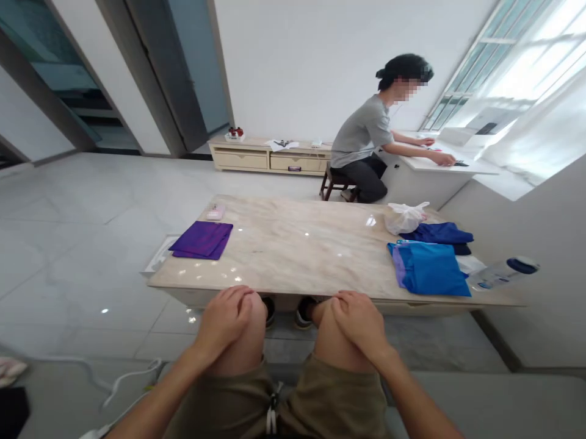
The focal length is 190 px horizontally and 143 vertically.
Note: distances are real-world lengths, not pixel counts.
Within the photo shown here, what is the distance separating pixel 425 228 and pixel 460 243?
0.15 meters

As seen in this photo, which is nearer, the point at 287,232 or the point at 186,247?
the point at 186,247

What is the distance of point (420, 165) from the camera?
114.3cm

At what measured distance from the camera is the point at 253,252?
0.79 meters

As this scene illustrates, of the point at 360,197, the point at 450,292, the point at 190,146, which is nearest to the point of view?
the point at 450,292

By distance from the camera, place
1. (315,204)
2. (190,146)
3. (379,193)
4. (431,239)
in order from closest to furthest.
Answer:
(431,239) → (315,204) → (379,193) → (190,146)

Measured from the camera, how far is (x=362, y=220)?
3.366ft

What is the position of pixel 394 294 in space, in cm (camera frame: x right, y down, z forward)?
(35.0, 34.6, 65.4)

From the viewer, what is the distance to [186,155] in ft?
9.75

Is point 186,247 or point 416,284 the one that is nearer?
point 416,284

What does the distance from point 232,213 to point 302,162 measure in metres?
1.60

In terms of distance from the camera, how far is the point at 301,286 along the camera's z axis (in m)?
0.66

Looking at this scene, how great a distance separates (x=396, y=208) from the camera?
871 millimetres

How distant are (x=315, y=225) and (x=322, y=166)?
153.4cm

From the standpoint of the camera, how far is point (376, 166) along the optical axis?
5.000ft

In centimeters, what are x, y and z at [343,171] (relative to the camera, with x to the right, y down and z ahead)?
(38.9, -49.2, 147.4)

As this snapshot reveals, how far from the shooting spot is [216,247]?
780 mm

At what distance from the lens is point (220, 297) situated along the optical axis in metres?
0.41

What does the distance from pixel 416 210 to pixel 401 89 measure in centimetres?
102.8

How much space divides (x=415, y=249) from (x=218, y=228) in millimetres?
838

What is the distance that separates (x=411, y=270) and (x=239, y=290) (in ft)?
2.02

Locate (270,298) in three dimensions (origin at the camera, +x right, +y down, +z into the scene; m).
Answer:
(-0.102, 0.481, 0.871)

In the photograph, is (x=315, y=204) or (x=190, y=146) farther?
(x=190, y=146)
